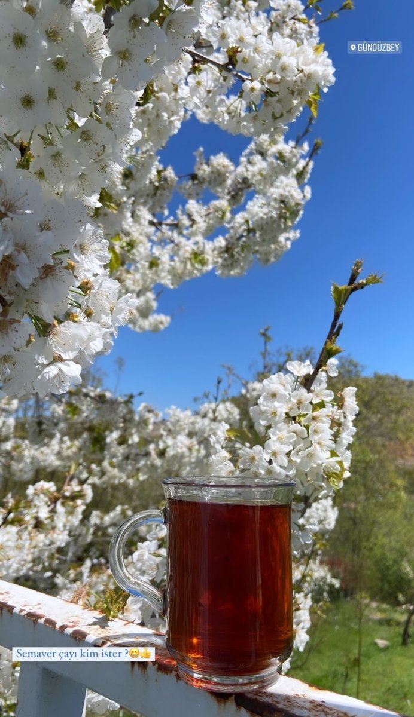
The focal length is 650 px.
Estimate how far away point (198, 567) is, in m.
0.314
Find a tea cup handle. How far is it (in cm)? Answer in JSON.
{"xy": [119, 562], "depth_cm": 35.5}
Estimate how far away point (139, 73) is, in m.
0.353
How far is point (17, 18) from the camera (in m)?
0.317
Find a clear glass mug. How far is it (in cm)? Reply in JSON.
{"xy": [221, 577], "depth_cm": 30.7}
